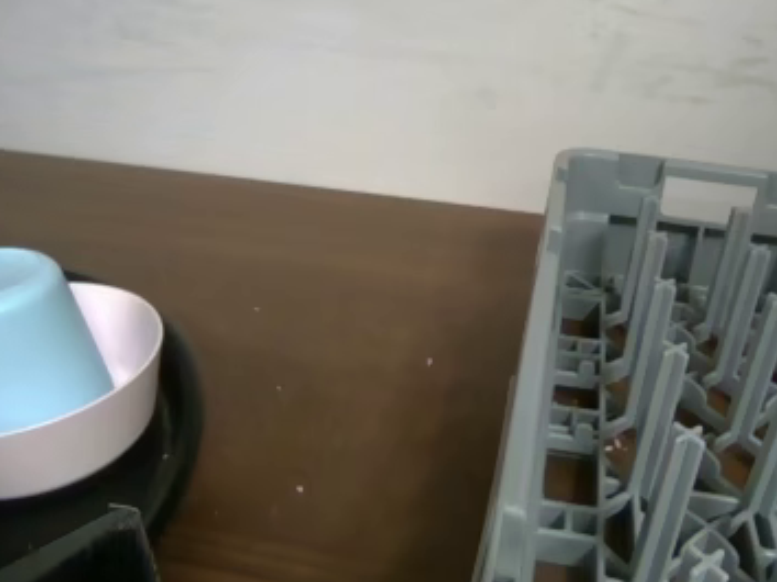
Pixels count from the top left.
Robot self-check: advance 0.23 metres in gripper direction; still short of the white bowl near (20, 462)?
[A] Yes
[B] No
[B] No
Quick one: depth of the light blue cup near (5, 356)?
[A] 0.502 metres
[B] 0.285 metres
[B] 0.285 metres
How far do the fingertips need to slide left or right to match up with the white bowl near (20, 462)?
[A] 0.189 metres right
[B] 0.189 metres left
[B] 0.189 metres left
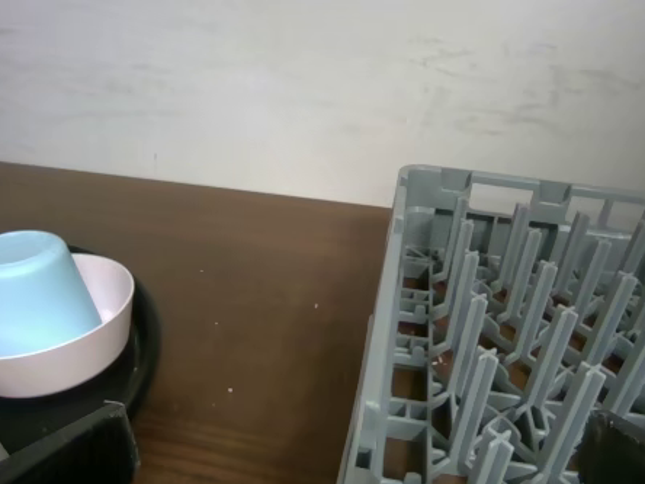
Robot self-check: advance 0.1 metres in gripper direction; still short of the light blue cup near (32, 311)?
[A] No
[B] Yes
[B] Yes
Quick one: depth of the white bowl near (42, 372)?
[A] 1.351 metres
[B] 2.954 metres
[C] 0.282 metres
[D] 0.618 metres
[C] 0.282 metres
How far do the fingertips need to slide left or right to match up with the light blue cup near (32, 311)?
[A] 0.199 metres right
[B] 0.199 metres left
[B] 0.199 metres left
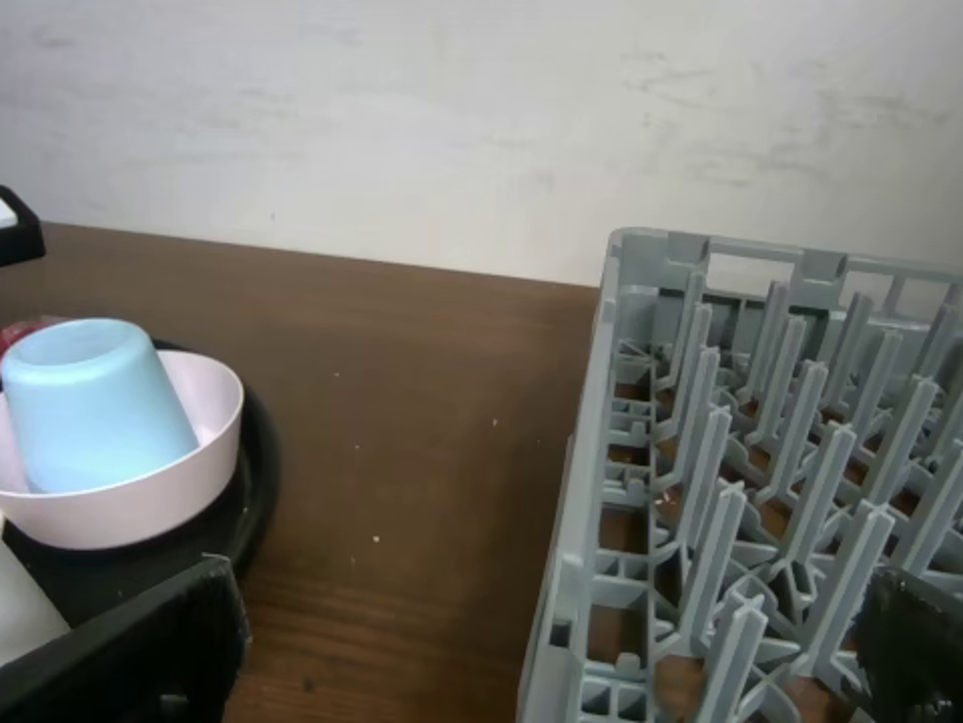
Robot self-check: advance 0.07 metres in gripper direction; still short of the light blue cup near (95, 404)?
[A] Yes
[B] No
[A] Yes
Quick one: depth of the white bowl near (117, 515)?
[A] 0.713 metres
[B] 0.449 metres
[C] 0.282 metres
[C] 0.282 metres
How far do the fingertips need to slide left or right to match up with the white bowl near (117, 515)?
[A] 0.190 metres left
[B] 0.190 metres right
[A] 0.190 metres left
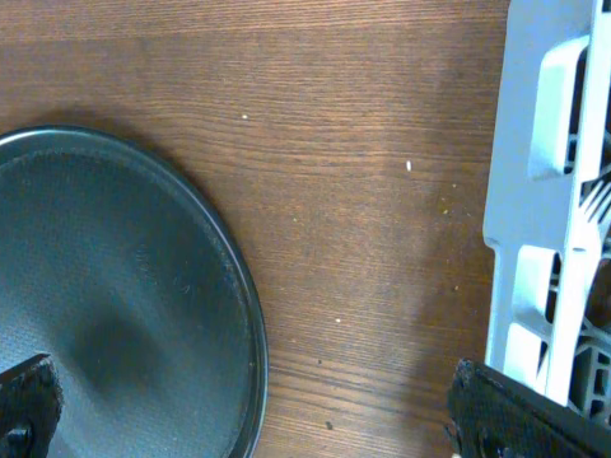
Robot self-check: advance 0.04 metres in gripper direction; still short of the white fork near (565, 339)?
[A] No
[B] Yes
[B] Yes
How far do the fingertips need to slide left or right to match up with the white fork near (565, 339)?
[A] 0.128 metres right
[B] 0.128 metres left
[A] 0.128 metres right
